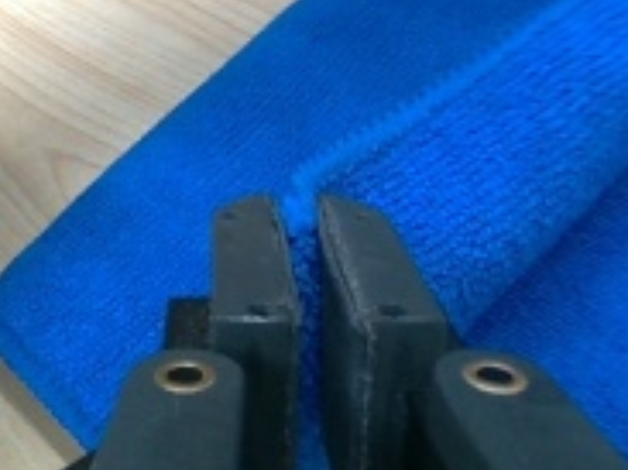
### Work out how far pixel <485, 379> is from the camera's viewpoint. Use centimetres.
7.1 cm from the camera.

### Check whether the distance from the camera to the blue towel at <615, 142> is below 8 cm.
No

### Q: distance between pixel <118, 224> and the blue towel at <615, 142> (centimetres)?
About 11.0 cm, straight-line.

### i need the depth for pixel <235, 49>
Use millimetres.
219 mm from the camera.

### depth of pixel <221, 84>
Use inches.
Close to 8.0 in.

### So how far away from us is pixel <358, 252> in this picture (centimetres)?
Estimated at 9.0 cm.

